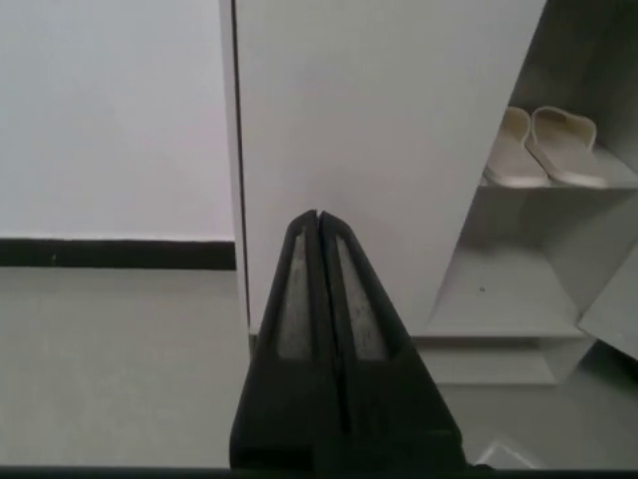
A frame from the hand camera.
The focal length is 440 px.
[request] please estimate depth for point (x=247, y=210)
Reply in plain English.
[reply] 48.8 centimeters from the camera.
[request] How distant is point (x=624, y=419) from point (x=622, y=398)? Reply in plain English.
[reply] I get 4.2 centimeters.
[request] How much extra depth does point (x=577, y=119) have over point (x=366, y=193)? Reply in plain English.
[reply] I'd say 15.5 centimeters.
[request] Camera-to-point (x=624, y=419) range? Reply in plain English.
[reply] It's roughly 78.9 centimeters from the lens.
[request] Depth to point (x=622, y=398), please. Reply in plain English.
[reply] 81.7 centimeters from the camera.
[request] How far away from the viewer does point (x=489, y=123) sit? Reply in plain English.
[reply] Its depth is about 45.5 centimeters.
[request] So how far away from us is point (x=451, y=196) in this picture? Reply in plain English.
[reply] It's about 51.4 centimeters away.
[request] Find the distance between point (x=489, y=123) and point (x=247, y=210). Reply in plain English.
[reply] I'd say 26.6 centimeters.
